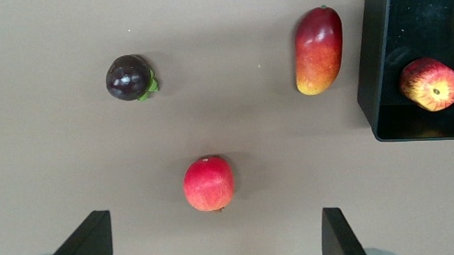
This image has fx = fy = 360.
Relative to the end effector, the apple near (429, 83) falls on the right.
Relative to the end effector, the dark purple fruit falls on the left.
The apple near (429, 83) lies ahead of the gripper tips, along the gripper axis, by 30.3 cm.
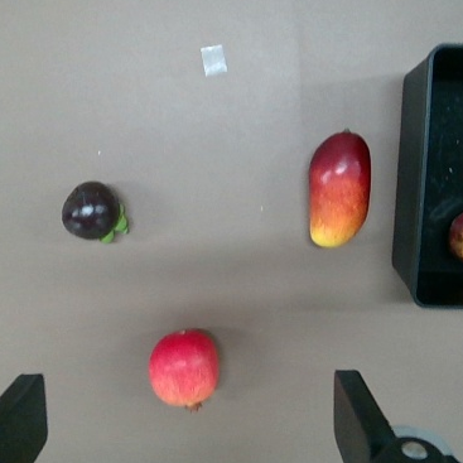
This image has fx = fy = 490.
Relative to the end effector, the dark purple fruit near (91, 208) falls on the left.
Relative to the end effector, the red-yellow mango-like fruit near (341, 160) falls on the right.
The red-yellow mango-like fruit near (341, 160) lies ahead of the gripper tips, along the gripper axis, by 32.7 cm.
